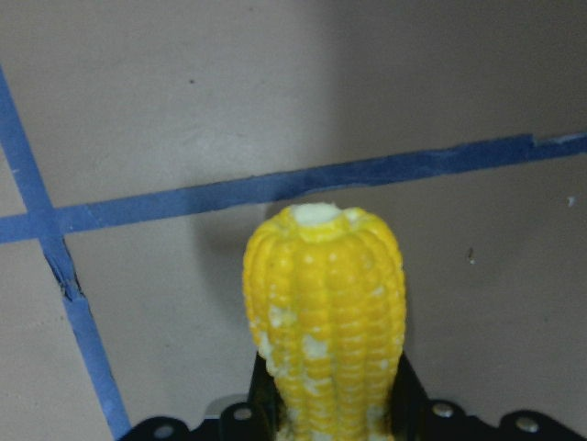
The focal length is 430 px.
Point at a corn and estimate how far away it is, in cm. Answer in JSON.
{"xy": [323, 275], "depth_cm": 10.8}
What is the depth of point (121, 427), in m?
0.18
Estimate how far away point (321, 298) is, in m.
0.11
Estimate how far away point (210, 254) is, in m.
0.16
